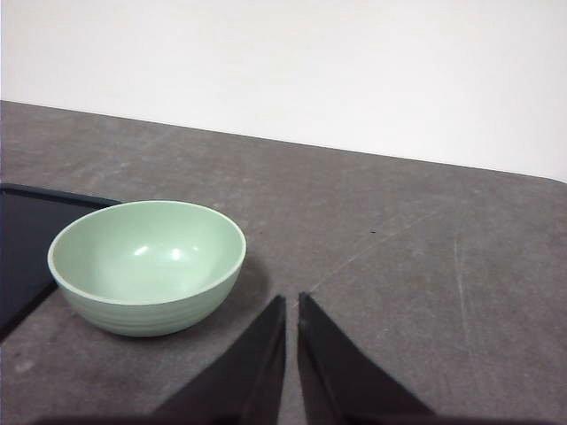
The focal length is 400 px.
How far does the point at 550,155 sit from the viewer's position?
0.697 metres

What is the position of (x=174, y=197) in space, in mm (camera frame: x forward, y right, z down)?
(485, -141, -17)

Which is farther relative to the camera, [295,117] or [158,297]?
[295,117]

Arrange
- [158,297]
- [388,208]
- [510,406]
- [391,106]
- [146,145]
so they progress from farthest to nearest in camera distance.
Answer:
[391,106] > [146,145] > [388,208] > [158,297] > [510,406]

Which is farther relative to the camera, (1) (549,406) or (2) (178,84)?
(2) (178,84)

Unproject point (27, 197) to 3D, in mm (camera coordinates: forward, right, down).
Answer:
(435, -285, -15)

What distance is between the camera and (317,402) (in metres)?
0.086

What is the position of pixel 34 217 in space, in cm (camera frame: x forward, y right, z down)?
(40.4, -25.7, 0.6)

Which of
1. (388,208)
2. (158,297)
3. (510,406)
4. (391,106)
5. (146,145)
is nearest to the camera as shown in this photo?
(510,406)

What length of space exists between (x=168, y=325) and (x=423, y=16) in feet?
1.925

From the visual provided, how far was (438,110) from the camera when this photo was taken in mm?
678

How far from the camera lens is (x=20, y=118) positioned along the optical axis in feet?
2.179

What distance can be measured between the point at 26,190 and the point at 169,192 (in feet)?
0.493

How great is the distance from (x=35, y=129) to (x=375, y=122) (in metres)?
0.548

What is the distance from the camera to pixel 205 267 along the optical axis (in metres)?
0.351

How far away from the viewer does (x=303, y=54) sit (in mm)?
656

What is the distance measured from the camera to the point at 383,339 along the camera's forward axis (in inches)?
12.46

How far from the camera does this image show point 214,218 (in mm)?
352

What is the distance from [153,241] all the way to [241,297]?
0.096 metres

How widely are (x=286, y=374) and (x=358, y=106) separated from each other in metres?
0.516

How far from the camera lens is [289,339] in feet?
1.004

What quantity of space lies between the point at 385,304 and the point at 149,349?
0.197 metres

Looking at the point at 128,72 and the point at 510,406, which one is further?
the point at 128,72
